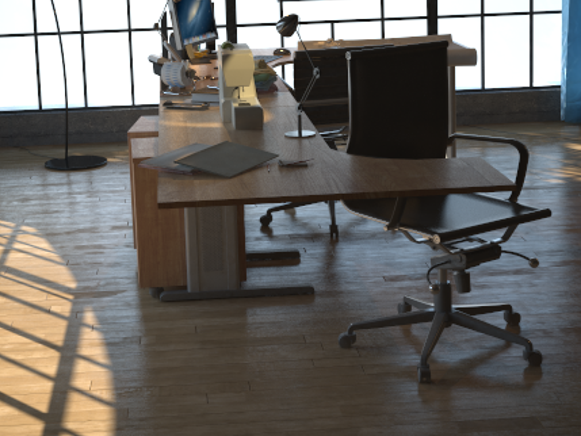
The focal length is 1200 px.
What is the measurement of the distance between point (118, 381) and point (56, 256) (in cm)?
153

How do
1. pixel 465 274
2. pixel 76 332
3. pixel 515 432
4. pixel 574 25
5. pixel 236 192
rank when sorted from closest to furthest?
pixel 236 192, pixel 515 432, pixel 465 274, pixel 76 332, pixel 574 25

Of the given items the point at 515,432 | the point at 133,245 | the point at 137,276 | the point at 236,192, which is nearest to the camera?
the point at 236,192

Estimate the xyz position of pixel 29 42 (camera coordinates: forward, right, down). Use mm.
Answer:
(22625, -5037, -3367)

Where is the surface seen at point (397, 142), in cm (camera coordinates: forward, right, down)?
(417, 37, -26)

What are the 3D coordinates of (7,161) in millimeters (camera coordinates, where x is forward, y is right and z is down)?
(7382, -1765, -348)

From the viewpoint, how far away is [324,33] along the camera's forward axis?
62.2 ft

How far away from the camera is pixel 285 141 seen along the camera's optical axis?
3.92 metres

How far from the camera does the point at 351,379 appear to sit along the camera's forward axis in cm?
390

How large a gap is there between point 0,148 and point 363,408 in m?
4.77

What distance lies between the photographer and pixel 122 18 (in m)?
21.9

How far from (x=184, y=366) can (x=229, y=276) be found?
711mm

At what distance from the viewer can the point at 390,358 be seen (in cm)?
407

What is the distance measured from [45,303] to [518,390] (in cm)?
190

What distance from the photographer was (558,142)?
7472 millimetres

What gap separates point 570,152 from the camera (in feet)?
23.6

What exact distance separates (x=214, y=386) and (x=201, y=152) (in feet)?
2.55

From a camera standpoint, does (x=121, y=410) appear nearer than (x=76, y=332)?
Yes

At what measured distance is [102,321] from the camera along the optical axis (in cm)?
448

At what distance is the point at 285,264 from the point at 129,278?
661 mm

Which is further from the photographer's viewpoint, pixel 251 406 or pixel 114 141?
pixel 114 141

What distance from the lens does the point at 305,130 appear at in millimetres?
4071

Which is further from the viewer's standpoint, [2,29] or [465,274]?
[2,29]
